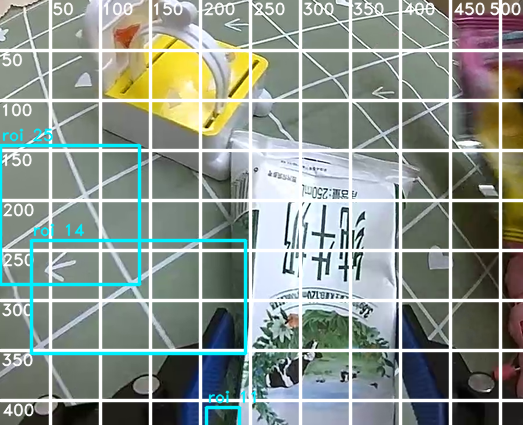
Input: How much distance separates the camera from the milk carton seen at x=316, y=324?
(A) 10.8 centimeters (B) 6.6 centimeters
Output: (A)
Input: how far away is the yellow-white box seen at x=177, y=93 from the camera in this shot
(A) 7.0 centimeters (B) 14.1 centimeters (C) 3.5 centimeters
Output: (B)
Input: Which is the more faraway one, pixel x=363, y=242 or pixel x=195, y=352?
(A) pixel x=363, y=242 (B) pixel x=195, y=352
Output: (A)
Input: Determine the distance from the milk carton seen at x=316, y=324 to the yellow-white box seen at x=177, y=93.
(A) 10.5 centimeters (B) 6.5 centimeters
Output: (A)
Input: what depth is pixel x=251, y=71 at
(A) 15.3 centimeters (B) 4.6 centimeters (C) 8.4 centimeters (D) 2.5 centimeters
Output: (A)
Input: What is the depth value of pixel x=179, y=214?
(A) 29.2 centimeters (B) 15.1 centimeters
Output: (B)
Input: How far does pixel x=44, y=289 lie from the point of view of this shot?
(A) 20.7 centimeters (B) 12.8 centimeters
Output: (B)
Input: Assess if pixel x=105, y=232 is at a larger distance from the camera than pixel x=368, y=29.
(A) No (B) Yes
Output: (A)
